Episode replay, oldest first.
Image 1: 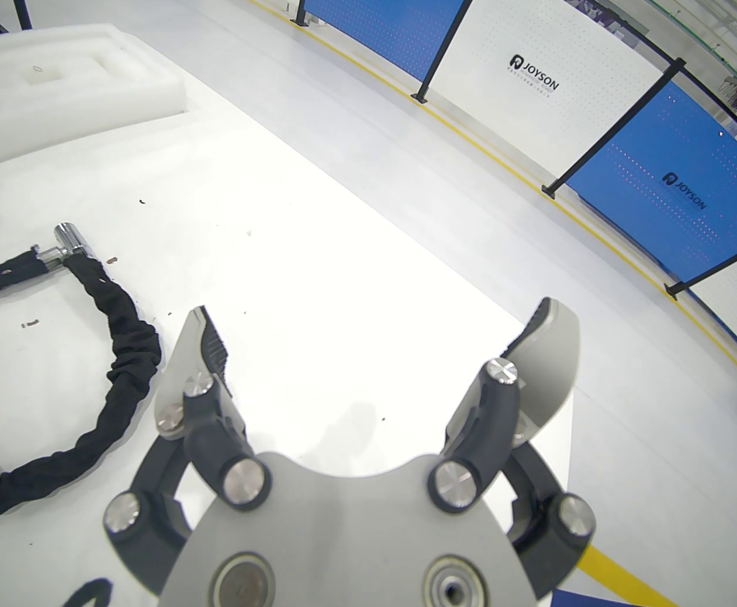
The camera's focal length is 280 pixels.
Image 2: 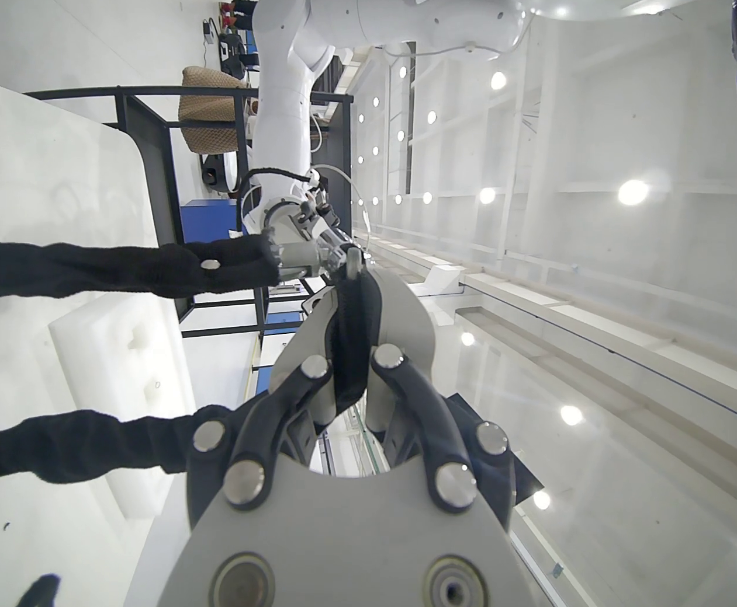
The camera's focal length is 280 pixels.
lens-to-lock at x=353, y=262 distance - 0.4 feet
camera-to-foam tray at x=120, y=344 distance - 1.1 feet
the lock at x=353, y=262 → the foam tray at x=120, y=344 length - 1.3 feet
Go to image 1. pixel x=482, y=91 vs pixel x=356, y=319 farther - pixel x=482, y=91
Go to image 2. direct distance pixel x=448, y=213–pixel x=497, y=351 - 9.0 feet
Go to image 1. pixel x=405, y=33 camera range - 7.1 feet
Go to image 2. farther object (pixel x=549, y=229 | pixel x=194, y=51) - pixel x=549, y=229
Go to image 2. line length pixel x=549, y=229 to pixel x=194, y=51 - 15.0 feet
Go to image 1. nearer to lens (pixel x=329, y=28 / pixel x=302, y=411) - pixel x=302, y=411
